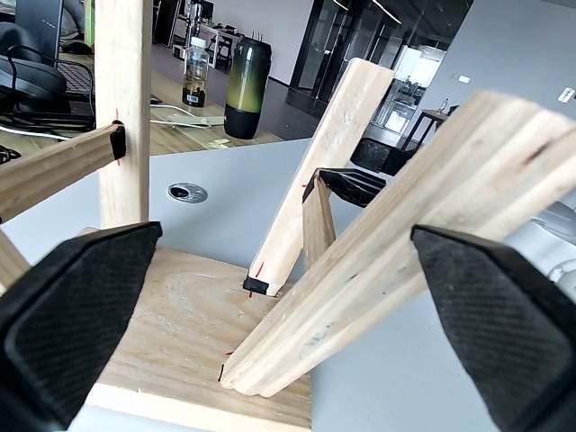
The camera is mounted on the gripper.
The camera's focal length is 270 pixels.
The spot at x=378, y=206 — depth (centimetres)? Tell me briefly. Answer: Around 11.7 centimeters.
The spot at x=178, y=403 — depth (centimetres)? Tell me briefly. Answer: Around 18.1 centimeters.
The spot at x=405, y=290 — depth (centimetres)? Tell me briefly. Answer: Around 11.6 centimeters.
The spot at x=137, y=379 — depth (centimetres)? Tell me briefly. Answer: Around 18.3 centimeters.
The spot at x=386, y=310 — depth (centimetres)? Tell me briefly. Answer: Around 12.5 centimeters.
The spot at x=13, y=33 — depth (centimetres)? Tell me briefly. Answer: Around 52.3 centimeters.
